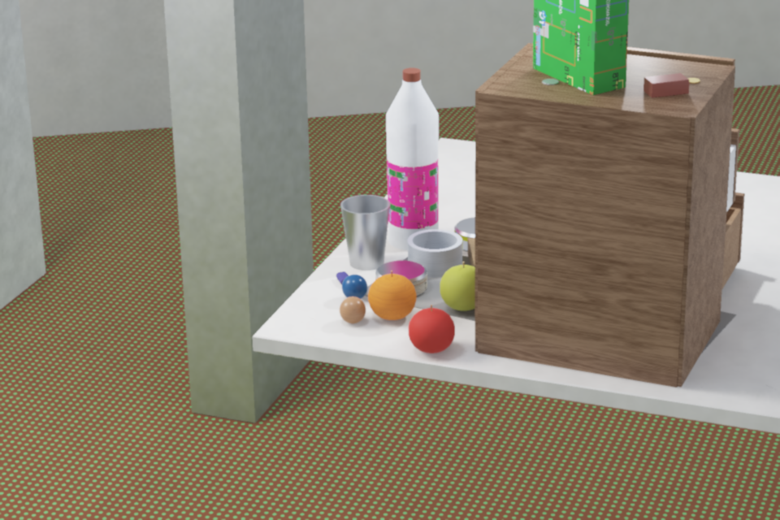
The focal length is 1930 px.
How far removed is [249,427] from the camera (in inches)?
177.24

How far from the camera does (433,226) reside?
3323mm

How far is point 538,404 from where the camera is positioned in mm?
4583

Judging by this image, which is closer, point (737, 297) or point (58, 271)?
point (737, 297)

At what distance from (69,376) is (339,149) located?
1.64 meters

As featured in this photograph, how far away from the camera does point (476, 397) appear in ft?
15.15

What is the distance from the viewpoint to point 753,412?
2.79 metres

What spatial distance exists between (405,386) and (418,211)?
1434 millimetres

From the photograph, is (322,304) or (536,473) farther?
(536,473)

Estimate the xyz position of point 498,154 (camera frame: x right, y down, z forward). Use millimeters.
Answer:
(159, -154, 2821)

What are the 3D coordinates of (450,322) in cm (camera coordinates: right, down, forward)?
(9.3, 9.5, 295.3)

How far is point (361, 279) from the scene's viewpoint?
10.268 feet

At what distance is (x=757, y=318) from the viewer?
3.07 metres

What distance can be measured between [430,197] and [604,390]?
585 millimetres

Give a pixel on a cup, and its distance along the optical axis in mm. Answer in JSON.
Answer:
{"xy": [366, 230], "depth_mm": 3215}

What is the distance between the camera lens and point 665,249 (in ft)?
9.11

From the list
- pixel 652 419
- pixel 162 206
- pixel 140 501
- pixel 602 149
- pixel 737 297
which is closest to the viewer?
pixel 602 149

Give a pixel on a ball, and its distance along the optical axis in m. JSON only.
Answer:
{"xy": [354, 286], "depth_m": 3.121}

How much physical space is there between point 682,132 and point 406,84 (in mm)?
669
